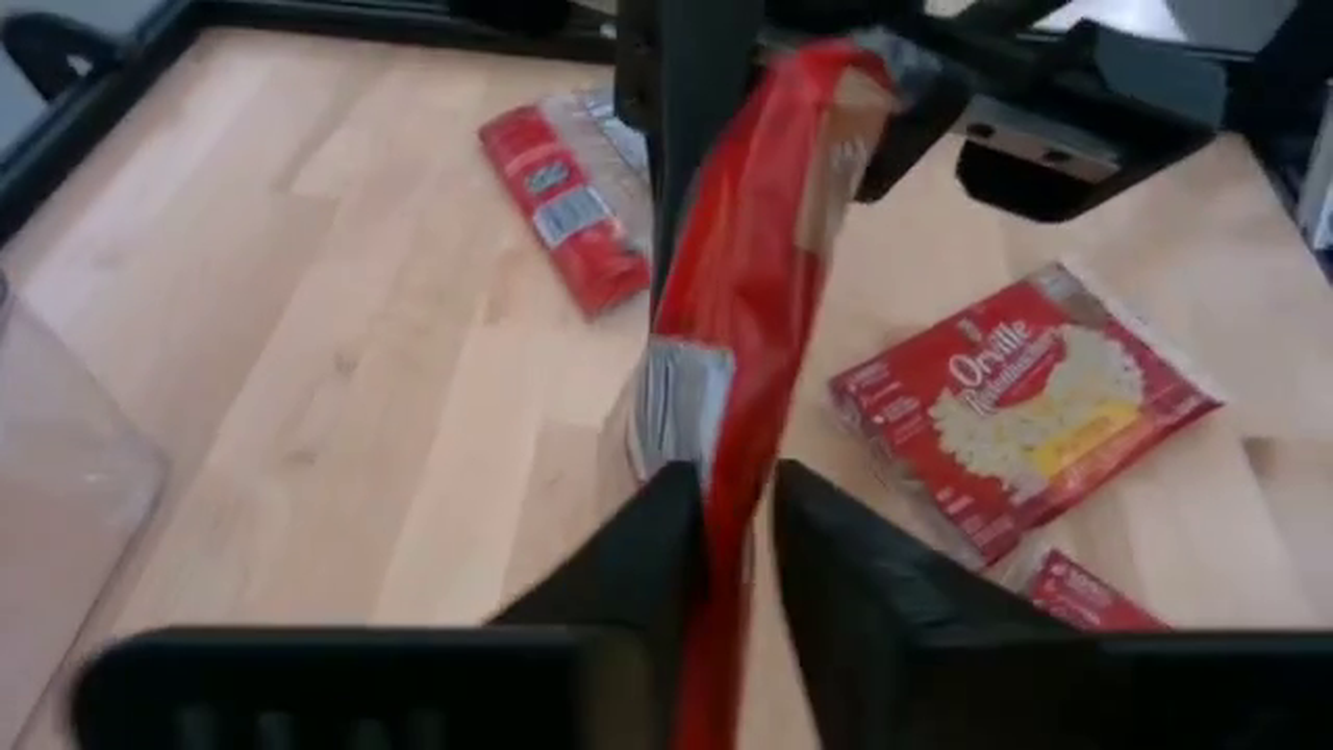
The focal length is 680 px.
1. The red Orville packet at [1034, 392] width? In cm, please. Roughly is fine. Number only.
10
2. The red Orville packet at [1034, 392] and the small code label at [575, 209]: which of them is farther from the lens?
small code label
3. Distance of the red Orville packet at [1034, 392] relative to the popcorn bag at [705, 398]? In cm, please. Roughly is fine. Number only.
27
